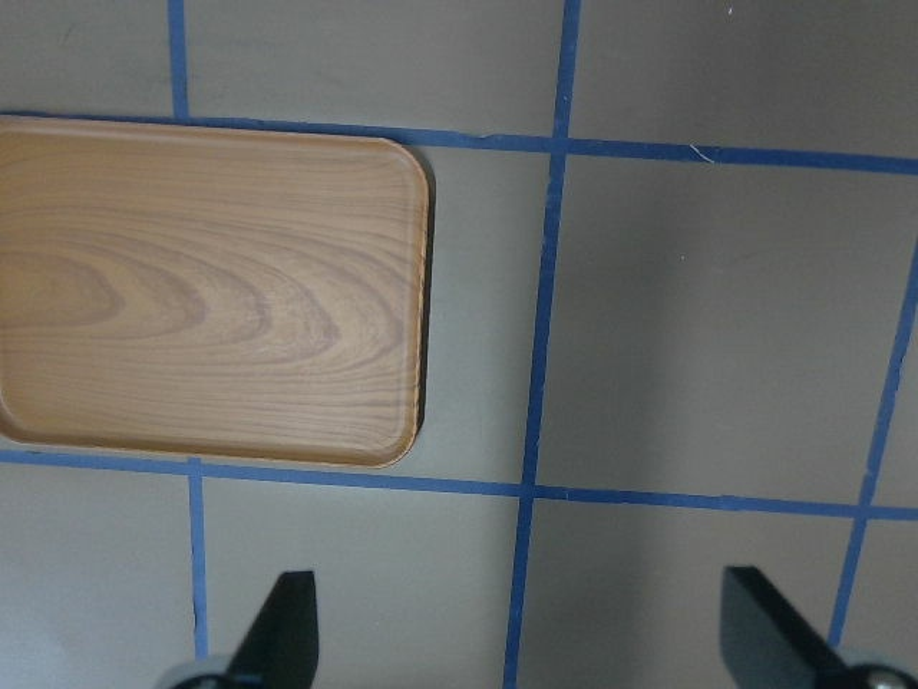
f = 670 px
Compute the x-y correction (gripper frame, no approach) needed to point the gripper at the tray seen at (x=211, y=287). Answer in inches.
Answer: Left: 7.3 in, then up: 2.5 in.
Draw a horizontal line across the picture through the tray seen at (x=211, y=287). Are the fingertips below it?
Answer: Yes.
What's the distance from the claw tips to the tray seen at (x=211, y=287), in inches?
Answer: 14.1 in.
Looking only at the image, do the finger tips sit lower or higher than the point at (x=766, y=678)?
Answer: Higher.
